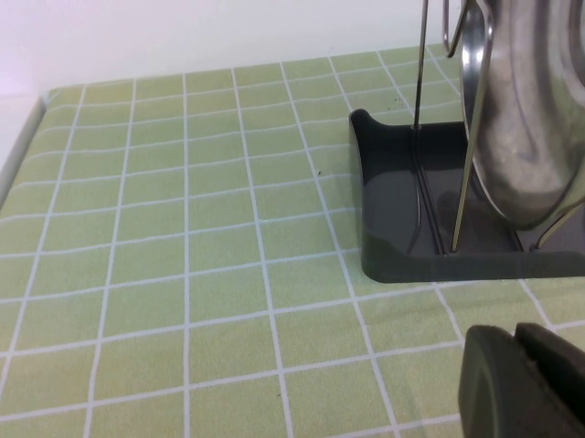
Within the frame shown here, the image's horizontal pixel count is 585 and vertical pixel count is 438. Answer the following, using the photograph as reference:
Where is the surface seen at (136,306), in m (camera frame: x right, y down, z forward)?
(-0.094, 0.049, 0.341)

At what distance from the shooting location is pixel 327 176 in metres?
0.43

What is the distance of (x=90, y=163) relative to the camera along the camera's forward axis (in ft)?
1.53

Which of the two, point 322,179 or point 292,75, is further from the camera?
point 292,75

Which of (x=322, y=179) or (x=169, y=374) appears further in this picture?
(x=322, y=179)

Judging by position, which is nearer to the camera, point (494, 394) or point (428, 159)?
point (494, 394)

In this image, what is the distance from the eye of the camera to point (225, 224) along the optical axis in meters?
0.39

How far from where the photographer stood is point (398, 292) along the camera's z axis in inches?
13.06

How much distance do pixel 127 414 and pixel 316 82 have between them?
0.37m

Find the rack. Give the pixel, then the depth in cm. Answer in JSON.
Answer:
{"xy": [410, 228], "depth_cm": 38.1}

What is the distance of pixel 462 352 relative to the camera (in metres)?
0.30

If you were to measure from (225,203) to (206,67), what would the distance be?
8.85 inches

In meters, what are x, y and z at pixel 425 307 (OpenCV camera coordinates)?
(0.079, 0.048, 0.321)

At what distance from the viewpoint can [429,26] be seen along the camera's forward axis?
57.9 centimetres

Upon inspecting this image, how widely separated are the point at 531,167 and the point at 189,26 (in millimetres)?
363

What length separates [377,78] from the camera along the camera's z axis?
537 millimetres

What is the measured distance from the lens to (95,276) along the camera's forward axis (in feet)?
1.20

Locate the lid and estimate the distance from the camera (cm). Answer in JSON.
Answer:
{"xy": [535, 119], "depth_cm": 32.5}

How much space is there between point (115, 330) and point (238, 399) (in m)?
0.09
